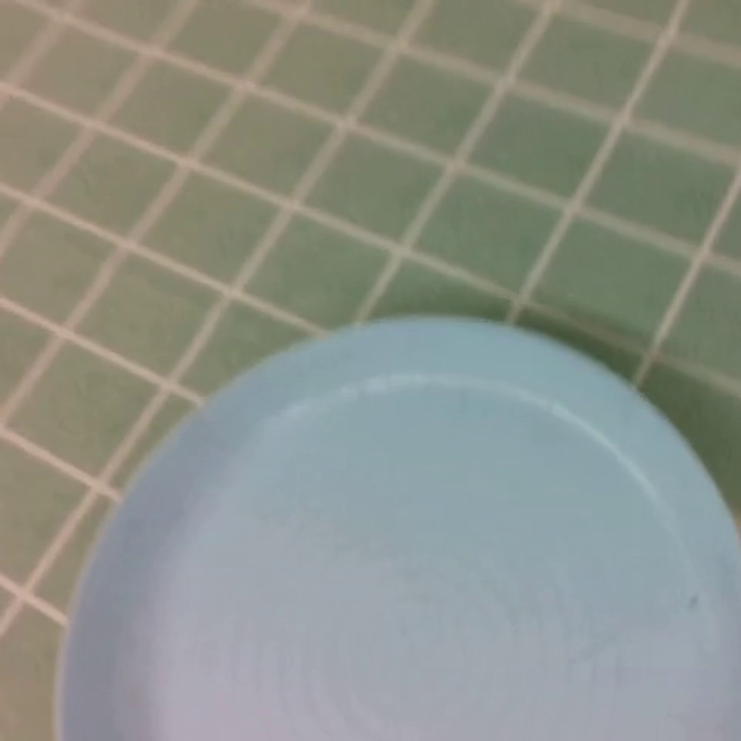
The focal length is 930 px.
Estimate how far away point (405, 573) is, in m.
0.292
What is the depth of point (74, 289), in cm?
35.4
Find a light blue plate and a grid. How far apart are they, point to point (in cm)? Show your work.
Light blue plate: pixel (429, 531), depth ≈ 29.6 cm
Grid: pixel (598, 204), depth ≈ 33.7 cm
Offset across the image ≈ 12.6 cm
Depth offset = 33.7 - 29.6 = 4.1 cm
Distance = √(offset across the image² + depth offset²) = √(12.6² + 4.1²) = 13.3 cm
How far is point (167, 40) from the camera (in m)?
0.395
